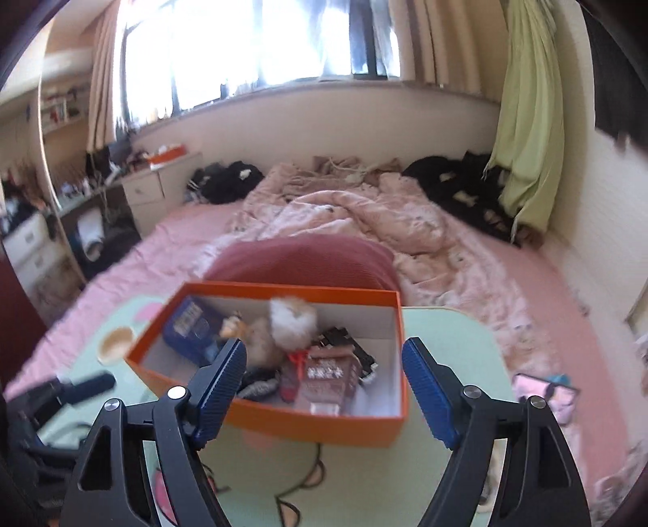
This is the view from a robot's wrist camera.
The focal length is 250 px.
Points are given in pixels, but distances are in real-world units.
range the spot at (333, 433) to the spot at (436, 446): 9.4 cm
the spot at (419, 204) or the spot at (333, 433) nearer camera: the spot at (333, 433)
camera depth of the spot at (436, 446): 15.6 cm
the spot at (429, 371) distance from lens: 8.1 cm
